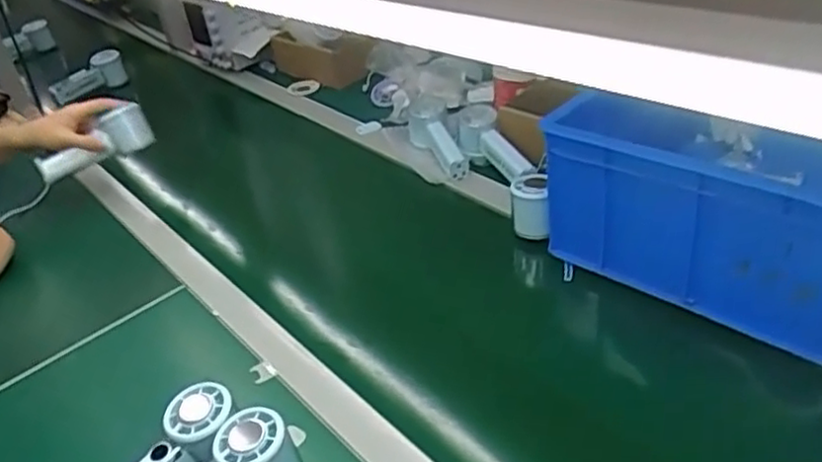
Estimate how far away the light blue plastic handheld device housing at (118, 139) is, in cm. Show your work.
Opposite edges: (38, 170), (147, 120)
Real size ~ 17.0 cm
Size in pixels = sqrt((147 - 38)**2 + (170 - 120)**2) = 120 px
Focal length ~ 700 px
Depth = focal length * real size / size in pixels = 700 * 17.0 / 120 = 99.2 cm
